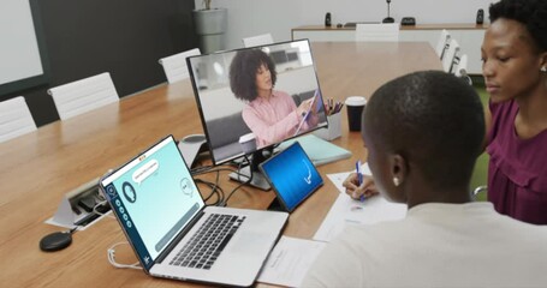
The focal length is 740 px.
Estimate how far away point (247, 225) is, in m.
2.02
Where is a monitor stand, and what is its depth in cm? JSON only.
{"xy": [255, 171], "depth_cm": 232.9}
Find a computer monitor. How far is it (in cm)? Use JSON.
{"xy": [250, 108], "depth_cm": 225.2}
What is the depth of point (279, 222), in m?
2.04
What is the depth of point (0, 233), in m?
2.10
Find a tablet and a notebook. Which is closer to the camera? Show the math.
Tablet: at (291, 177), depth ~ 219.9 cm
Notebook: at (319, 149), depth ~ 253.2 cm
Comparison: 219.9 < 253.2
Answer: tablet
